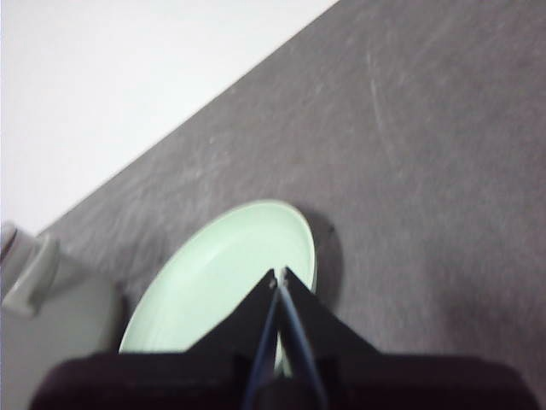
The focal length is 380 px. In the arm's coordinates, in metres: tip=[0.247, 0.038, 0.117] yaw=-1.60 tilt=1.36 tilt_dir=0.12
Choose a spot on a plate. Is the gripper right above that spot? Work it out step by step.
Plate: pixel (262, 235)
Spot straight below the gripper: (407, 409)
Gap right in the image: about -0.083 m
Gap up in the image: about 0.166 m
Image right, in the arm's axes = (cos(yaw), sin(yaw)) = (cos(-1.60), sin(-1.60)) = (-0.029, -1.000)
Image up, in the arm's axes = (-sin(yaw), cos(yaw)) = (1.000, -0.029)
Move = gap right * image right + gap up * image up = -0.083 * (-0.029, -1.000) + 0.166 * (1.000, -0.029) = (0.168, 0.078) m
Target = tip + move = (0.247, 0.038) + (0.168, 0.078) = (0.415, 0.116) m
Distance to move = sqrt(0.168^2 + 0.078^2) = 0.185 m
Lined up (within 0.02 m)? 0.185 >= 0.02, so no
